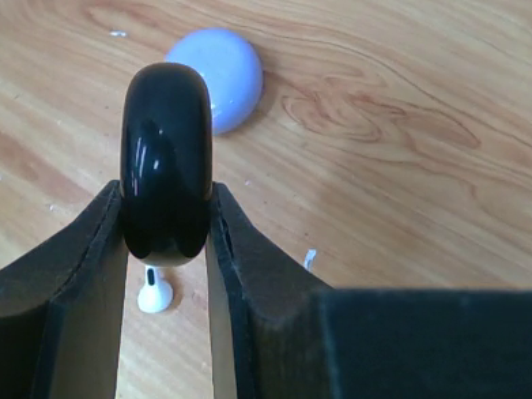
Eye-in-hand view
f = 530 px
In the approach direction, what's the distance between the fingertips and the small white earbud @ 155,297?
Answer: 1.2 centimeters
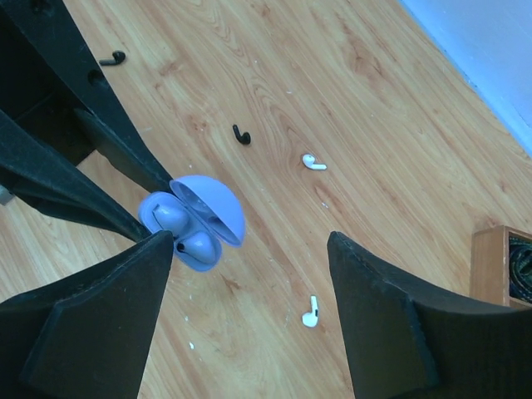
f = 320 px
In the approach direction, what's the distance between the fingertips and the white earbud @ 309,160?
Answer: 21.9 centimeters
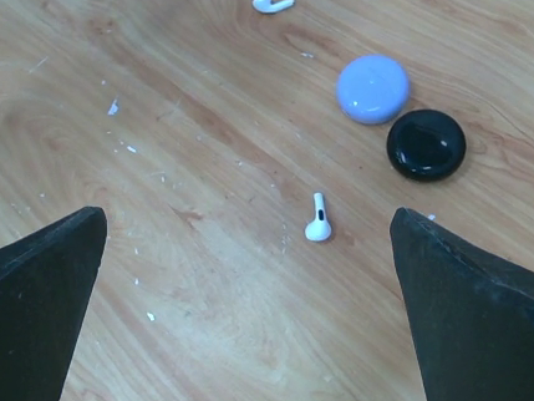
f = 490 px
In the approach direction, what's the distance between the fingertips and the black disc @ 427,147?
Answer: 12.0 centimeters
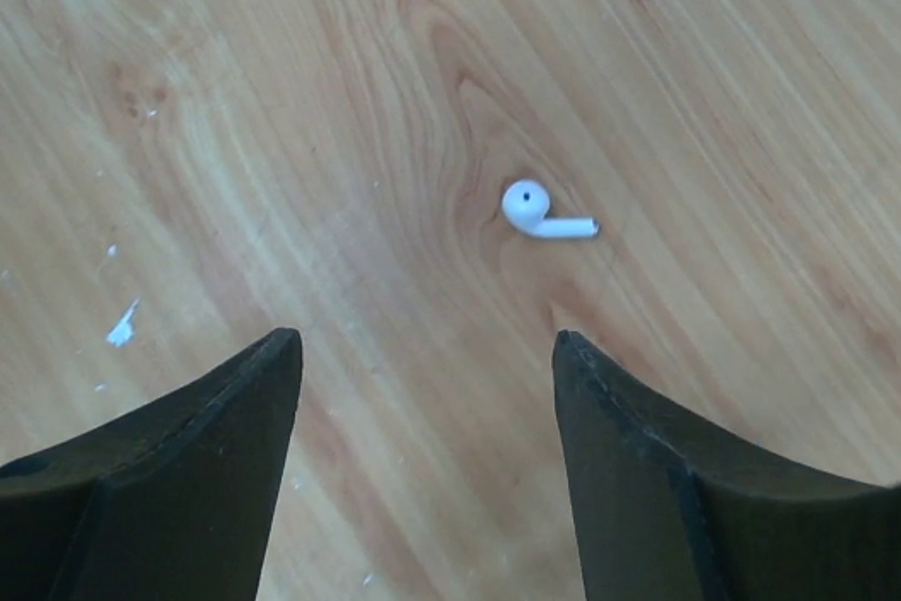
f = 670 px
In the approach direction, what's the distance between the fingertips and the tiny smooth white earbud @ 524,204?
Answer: 7.6 centimeters
